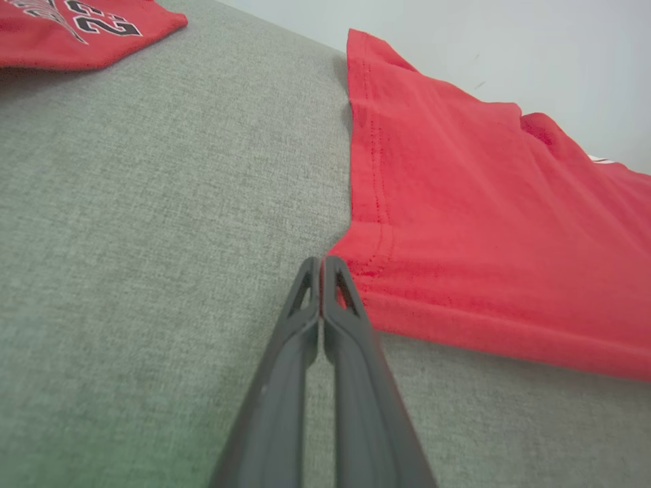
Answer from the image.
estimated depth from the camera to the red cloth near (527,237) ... 18 cm
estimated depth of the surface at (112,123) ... 13 cm
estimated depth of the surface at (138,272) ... 11 cm
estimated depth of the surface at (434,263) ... 15 cm
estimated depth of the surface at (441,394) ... 12 cm
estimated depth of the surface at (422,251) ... 15 cm
